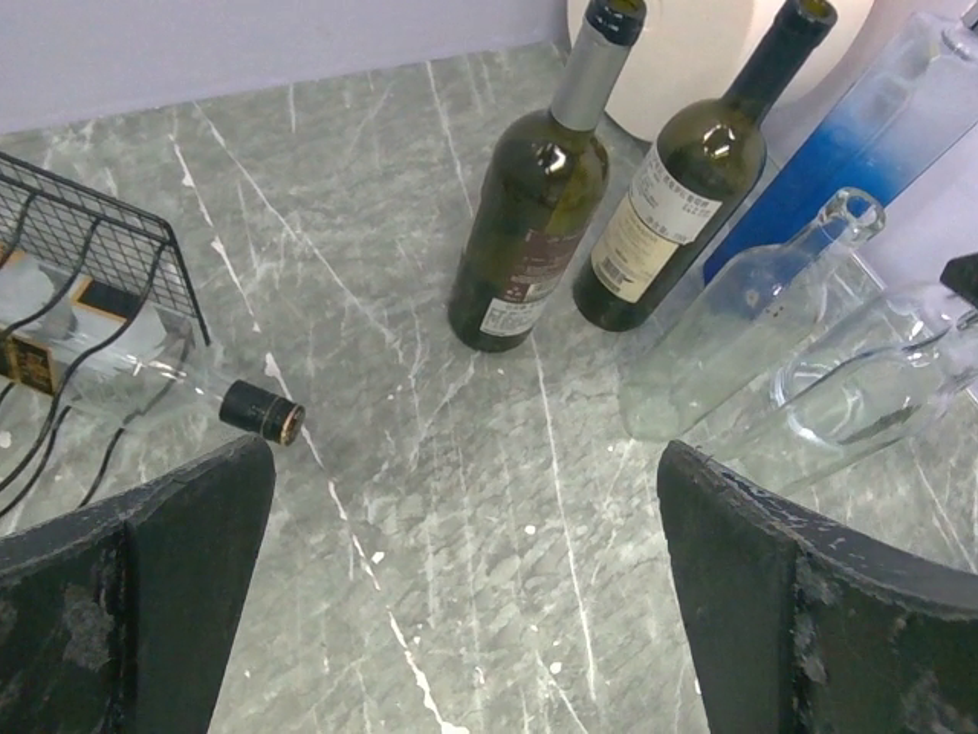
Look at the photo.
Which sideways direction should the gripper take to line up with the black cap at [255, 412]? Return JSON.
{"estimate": "left"}
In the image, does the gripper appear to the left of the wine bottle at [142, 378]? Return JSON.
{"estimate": false}
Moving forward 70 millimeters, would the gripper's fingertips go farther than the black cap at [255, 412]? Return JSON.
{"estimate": false}
